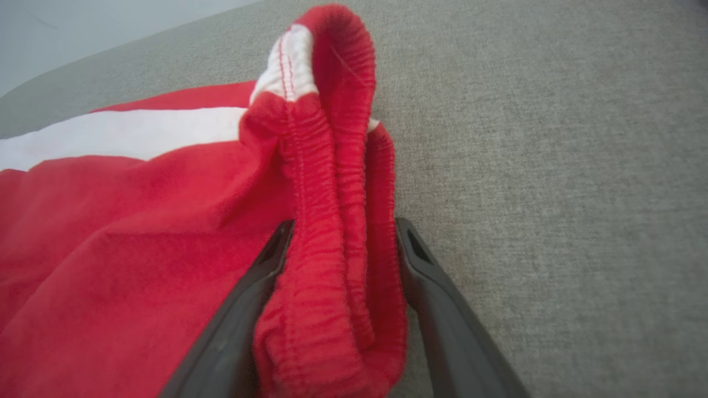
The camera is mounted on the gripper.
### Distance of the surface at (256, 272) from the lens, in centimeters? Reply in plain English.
The z-distance from the camera to the surface at (256, 272) is 7.8 cm.

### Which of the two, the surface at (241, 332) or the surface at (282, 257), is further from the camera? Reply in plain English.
In this photo, of the surface at (241, 332) and the surface at (282, 257), the more distant one is the surface at (282, 257).

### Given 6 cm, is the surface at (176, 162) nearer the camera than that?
Nope.

